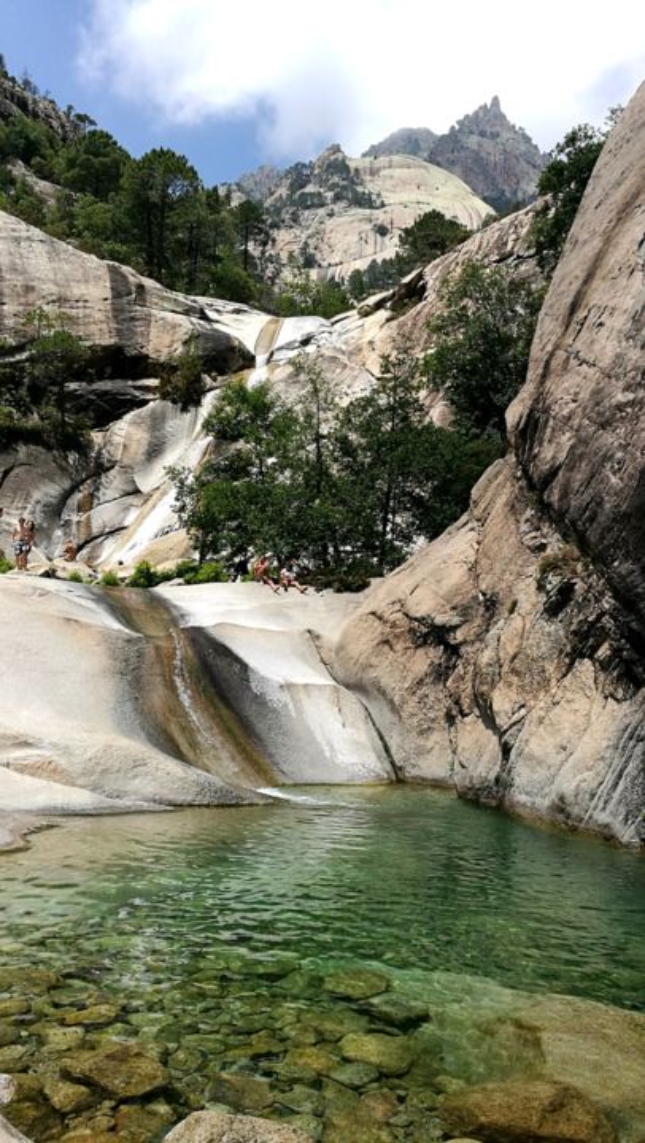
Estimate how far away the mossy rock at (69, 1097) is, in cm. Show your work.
Opposite edges: (42, 1081), (95, 1105)
Real size: about 39.8 cm
Size in pixels = sqrt((95 - 42)^2 + (1105 - 1081)^2) = 58 px
Focal length: about 850 px
Distance from the camera = focal length * real size / size in pixels = 850 * 39.8 / 58 = 583.3 cm
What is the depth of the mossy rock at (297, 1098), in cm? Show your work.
Opposite edges: (277, 1096), (323, 1102)
Real size: about 32.4 cm
Size in pixels = sqrt((323 - 277)^2 + (1102 - 1096)^2) = 46 px
Distance from the camera = focal length * real size / size in pixels = 850 * 32.4 / 46 = 598.7 cm
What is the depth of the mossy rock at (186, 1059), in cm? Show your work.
Opposite edges: (168, 1061), (205, 1061)
Real size: about 28.2 cm
Size in pixels = 205 - 168 = 37 px
Distance from the camera = focal length * real size / size in pixels = 850 * 28.2 / 37 = 647.8 cm
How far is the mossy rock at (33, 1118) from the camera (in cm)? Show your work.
Opposite edges: (0, 1105), (49, 1140)
Real size: about 39.8 cm
Size in pixels = sqrt((49 - 0)^2 + (1140 - 1105)^2) = 60 px
Distance from the camera = focal length * real size / size in pixels = 850 * 39.8 / 60 = 563.8 cm
